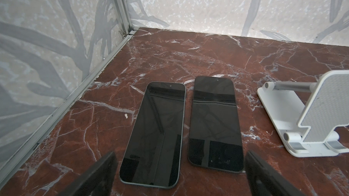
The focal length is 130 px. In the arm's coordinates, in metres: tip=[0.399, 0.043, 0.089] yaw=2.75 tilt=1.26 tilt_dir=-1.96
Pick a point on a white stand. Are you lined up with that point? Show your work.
White stand: at (326, 105)
Where the gripper would land if it went straight down: (180, 185)
Error right in the image ~ 0.159 m
Error up in the image ~ 0.052 m
Image right, in the arm's axes = (cos(yaw), sin(yaw)) = (cos(2.75), sin(2.75)) = (-0.924, 0.382)
Image up, in the arm's axes = (-sin(yaw), cos(yaw)) = (-0.382, -0.924)
Move = error right * image right + error up * image up = 0.159 * (-0.924, 0.382) + 0.052 * (-0.382, -0.924) = (-0.167, 0.013) m
Target = tip + move = (0.399, 0.043) + (-0.167, 0.013) = (0.232, 0.056) m
Distance to move = sqrt((-0.167)**2 + 0.013**2) = 0.168 m
Lined up (within 0.02 m)? 0.168 >= 0.02, so no
